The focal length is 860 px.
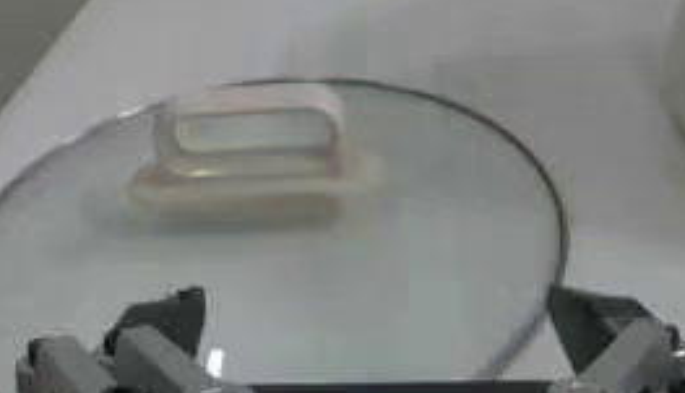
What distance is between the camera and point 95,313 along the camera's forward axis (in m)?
0.372

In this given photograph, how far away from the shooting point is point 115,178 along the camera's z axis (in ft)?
1.491

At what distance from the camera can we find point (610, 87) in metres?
0.506

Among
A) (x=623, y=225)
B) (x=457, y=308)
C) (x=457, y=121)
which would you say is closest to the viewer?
(x=457, y=308)

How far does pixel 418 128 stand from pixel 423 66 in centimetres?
8.6

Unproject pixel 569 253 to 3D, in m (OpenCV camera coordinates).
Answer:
(0.100, 0.025, 0.385)

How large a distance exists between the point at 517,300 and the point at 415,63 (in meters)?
0.230

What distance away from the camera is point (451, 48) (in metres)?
0.566

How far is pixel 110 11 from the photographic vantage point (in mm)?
664

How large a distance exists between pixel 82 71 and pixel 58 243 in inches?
7.93

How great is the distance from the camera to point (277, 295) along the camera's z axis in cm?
37.4

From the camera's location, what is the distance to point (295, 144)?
401 millimetres

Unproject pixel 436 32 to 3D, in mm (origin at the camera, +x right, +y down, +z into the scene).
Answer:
(65, -114, 587)

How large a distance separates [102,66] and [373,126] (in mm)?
214

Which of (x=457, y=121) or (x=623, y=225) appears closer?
(x=623, y=225)

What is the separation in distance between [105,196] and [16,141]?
0.097 m

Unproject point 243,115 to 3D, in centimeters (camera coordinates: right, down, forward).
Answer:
(-4.3, -3.6, 37.4)

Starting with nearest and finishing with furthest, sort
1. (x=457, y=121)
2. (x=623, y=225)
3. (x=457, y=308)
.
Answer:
(x=457, y=308) < (x=623, y=225) < (x=457, y=121)

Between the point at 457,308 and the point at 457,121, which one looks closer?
the point at 457,308

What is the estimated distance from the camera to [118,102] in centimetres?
53.3

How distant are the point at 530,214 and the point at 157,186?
0.175 metres

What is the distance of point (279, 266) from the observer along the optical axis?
0.388m
